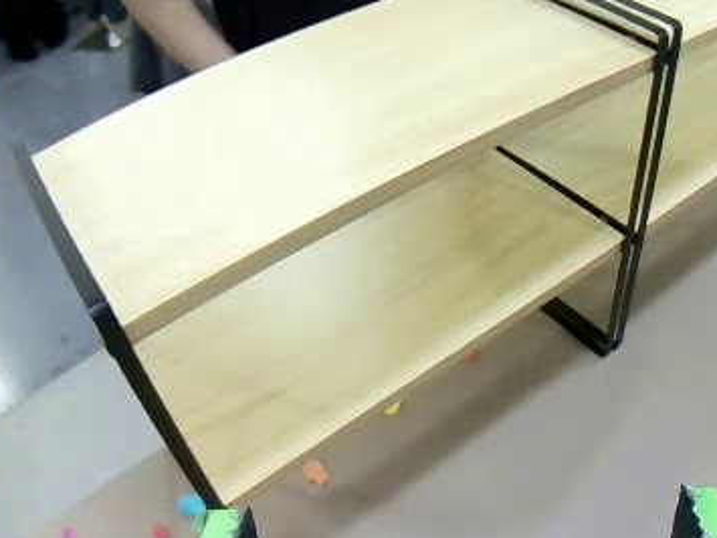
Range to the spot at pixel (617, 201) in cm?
63.7

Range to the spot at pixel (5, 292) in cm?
208.4

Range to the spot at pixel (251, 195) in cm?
39.6

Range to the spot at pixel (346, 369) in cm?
53.6

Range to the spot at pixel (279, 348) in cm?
55.6

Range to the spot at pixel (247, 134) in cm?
43.8

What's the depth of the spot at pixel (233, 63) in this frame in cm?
50.6

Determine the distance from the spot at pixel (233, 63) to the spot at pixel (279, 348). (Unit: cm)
21.4

